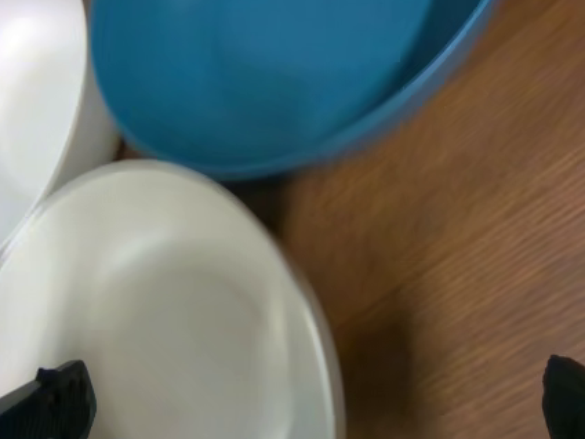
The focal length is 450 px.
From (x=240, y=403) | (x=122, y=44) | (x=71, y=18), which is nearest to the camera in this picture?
(x=240, y=403)

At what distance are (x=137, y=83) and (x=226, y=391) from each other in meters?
0.15

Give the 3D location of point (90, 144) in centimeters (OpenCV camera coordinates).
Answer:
(-10.2, -3.8, 22.9)

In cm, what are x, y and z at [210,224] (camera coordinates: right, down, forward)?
(-3.6, 0.2, 19.8)

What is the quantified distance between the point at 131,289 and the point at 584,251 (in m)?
0.21

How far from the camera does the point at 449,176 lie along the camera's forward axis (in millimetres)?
176

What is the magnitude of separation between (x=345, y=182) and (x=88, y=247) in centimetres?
13.2

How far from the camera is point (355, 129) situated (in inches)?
5.97

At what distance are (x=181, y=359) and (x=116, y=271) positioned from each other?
0.188ft

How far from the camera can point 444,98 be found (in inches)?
7.17

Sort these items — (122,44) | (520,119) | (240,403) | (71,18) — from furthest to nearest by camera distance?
(71,18), (122,44), (240,403), (520,119)

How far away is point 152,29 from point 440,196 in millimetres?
173

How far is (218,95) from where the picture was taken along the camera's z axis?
23.6 cm

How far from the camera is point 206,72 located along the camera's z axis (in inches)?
9.50

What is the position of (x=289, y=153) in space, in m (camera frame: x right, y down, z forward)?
(-0.001, -0.031, 0.212)

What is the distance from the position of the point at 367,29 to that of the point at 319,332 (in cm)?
14.1

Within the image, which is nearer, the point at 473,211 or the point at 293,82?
the point at 473,211

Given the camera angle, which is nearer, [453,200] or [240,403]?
[453,200]

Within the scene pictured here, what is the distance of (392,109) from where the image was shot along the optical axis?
146mm

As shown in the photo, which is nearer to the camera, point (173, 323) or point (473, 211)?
point (473, 211)

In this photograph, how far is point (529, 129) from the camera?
0.16 m

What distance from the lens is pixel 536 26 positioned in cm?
16.9

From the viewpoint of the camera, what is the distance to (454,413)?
160mm
